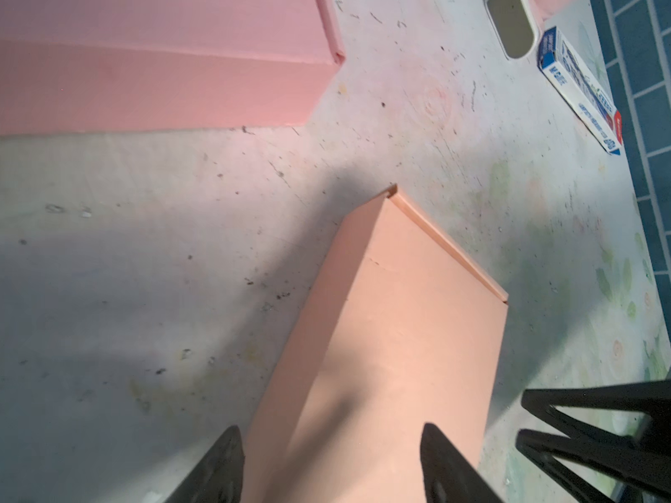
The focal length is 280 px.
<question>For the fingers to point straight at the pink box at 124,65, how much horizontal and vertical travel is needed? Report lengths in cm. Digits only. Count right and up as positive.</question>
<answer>[-6.5, 10.3]</answer>
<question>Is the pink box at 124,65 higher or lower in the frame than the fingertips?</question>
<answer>higher</answer>
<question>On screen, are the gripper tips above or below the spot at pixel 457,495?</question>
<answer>above</answer>
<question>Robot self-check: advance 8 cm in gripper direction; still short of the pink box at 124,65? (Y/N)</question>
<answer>N</answer>
